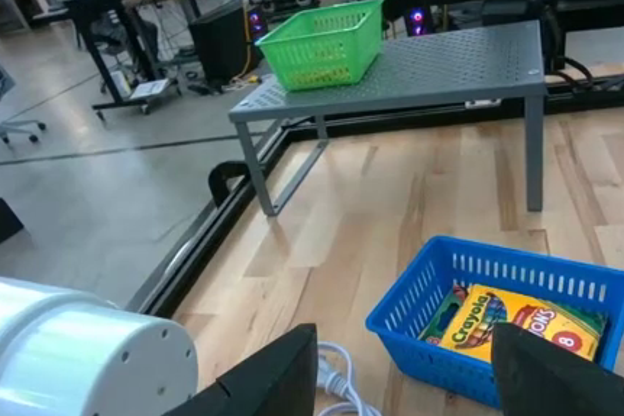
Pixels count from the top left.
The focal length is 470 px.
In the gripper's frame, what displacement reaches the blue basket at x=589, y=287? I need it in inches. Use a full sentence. Using the gripper's own axes, the move from the fingertips to the blue basket at x=589, y=287 is 5.8 inches to the right, 3.0 inches down and 8.1 inches forward.
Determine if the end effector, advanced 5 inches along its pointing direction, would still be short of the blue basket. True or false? true
